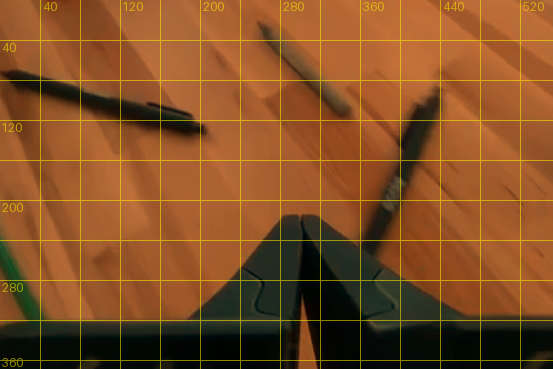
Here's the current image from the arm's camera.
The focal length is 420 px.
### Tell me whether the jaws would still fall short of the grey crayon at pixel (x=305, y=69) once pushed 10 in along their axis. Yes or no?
no

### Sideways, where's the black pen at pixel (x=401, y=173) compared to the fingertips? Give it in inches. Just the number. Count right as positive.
2.3

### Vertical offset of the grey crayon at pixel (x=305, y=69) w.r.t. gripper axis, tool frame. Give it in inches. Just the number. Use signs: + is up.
0.7

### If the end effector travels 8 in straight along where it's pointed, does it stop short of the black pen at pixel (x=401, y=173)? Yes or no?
no

